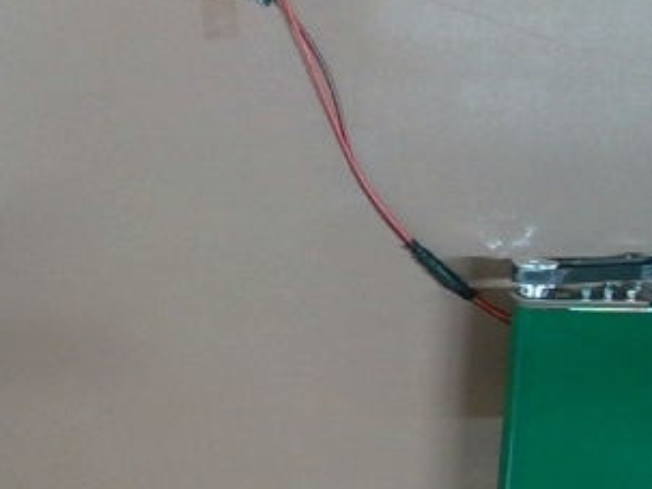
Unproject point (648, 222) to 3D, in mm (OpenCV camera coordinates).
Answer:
(221, -15, 621)

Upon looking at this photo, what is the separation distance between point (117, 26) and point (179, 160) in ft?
0.322

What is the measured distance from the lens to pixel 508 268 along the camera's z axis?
2.007 feet

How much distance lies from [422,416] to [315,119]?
22.9 cm

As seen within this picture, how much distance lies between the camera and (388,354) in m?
0.610

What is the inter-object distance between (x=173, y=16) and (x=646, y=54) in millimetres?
319

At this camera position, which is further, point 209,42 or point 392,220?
point 392,220

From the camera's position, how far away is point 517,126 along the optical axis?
0.594 m

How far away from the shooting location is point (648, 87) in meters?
0.603

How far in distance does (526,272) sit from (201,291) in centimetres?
21.4

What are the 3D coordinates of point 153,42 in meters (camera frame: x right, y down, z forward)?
(-0.115, -0.135, 0.546)

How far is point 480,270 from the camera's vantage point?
609 millimetres

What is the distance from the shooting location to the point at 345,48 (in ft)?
1.858

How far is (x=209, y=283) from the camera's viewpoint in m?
0.581

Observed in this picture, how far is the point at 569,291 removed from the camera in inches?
21.93

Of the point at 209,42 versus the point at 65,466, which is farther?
the point at 65,466

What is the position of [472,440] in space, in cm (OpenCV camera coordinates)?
(10.4, 14.3, 63.2)

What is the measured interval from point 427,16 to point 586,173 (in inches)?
6.12

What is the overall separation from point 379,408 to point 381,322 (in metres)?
0.064

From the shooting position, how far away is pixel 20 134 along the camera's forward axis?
542 mm

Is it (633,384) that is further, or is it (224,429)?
(224,429)
